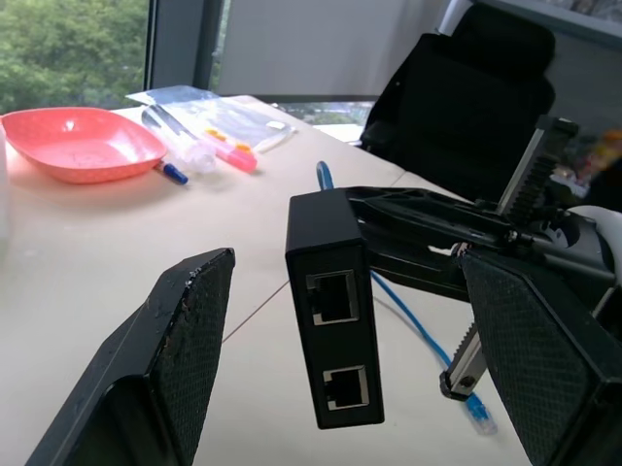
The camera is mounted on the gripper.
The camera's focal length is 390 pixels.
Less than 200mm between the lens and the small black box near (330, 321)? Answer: Yes
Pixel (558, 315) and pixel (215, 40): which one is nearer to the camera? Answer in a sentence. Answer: For pixel (558, 315) versus pixel (215, 40), closer to the camera is pixel (558, 315).
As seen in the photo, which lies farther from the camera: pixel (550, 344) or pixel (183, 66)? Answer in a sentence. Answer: Seen from the camera, of pixel (550, 344) and pixel (183, 66) the further one is pixel (183, 66).
